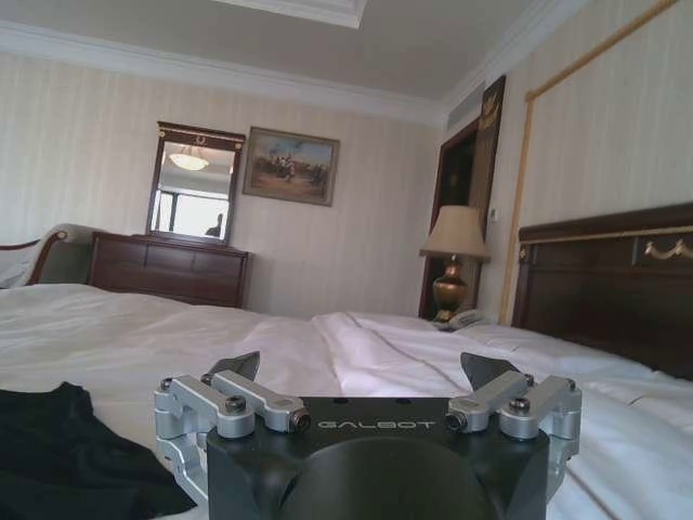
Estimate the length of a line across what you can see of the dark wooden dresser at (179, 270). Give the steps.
Physical span ≈ 113.0 cm
Edge pixels: (92, 258), (244, 280)
Span in pixels = √((244 - 92)² + (280 - 258)²) = 154 px
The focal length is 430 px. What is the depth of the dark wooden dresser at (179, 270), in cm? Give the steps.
Distance from the camera = focal length · physical span / span in pixels = 430 · 113.0 / 154 = 315.5 cm
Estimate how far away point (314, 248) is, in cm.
376.8
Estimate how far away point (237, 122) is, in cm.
368.7
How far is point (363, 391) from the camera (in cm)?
75.5
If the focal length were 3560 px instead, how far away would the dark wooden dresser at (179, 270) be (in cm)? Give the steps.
Distance from the camera = focal length · physical span / span in pixels = 3560 · 113.0 / 154 = 2612.2 cm
